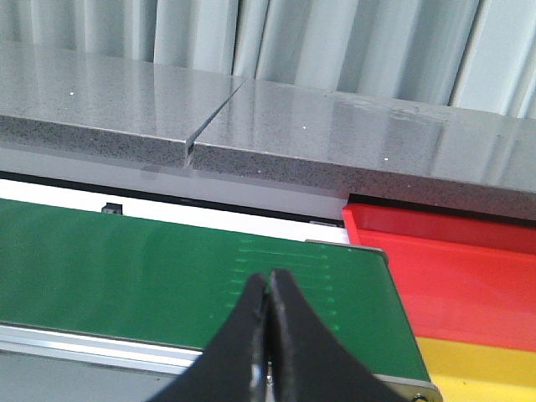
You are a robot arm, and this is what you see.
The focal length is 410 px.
### Give the lateral move that would center the gripper on the belt seen at (x=168, y=268). Answer in millimetres.
left 80

### Report the depth value at the belt seen at (x=168, y=268). Answer in millimetres.
325

### Does the yellow tray seen at (x=486, y=368) lie left or right of the jaws?
right

### Camera distance of the yellow tray seen at (x=486, y=368)? Answer in millimetres.
346

